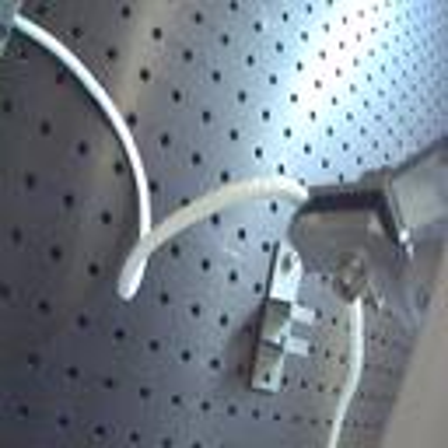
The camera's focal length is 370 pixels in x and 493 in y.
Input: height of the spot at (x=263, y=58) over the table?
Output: 0.0 cm
